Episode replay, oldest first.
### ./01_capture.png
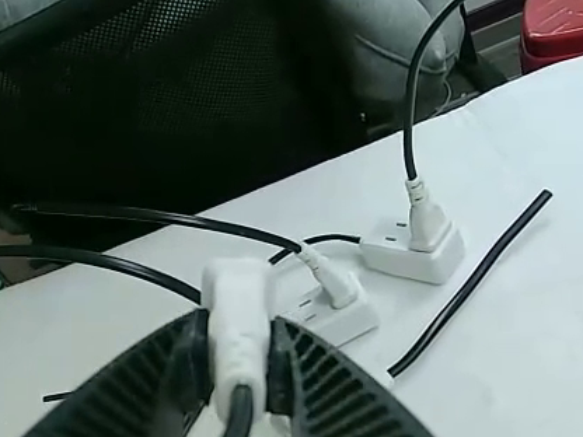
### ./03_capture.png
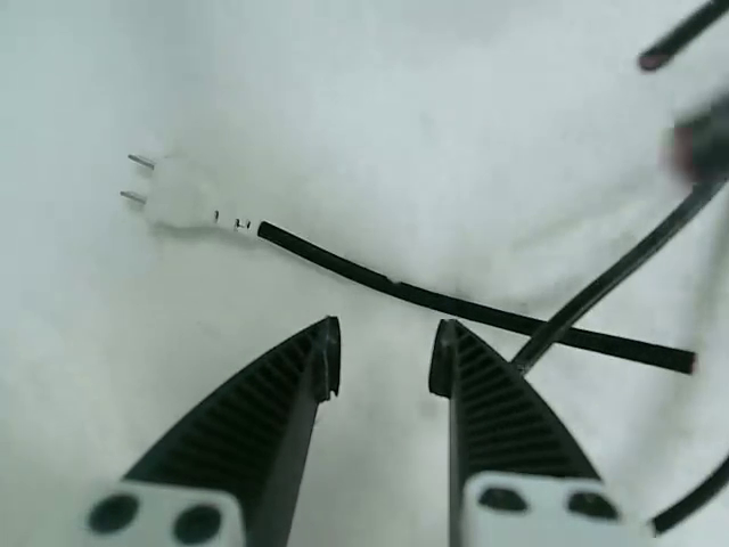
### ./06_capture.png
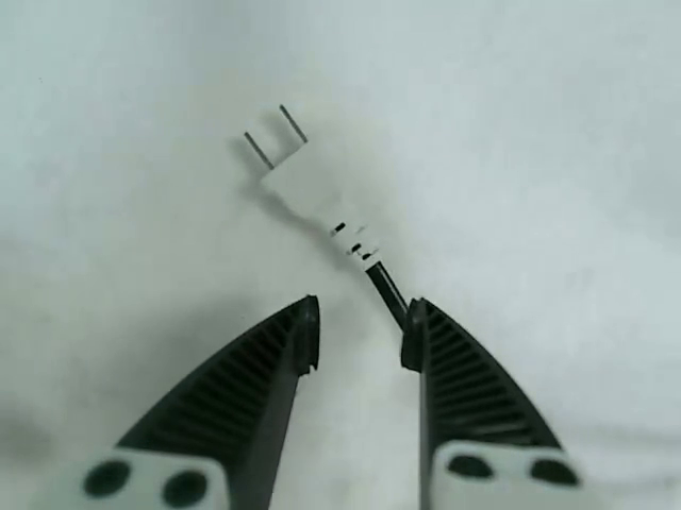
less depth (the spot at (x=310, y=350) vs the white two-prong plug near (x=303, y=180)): The spot at (x=310, y=350).
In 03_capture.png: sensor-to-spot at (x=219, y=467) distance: 8.6 cm.
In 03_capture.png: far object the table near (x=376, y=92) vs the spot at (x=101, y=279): The spot at (x=101, y=279).
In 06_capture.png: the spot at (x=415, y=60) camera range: 15.6 cm.
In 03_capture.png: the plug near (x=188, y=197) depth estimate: 19.4 cm.
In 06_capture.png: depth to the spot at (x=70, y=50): 17.0 cm.
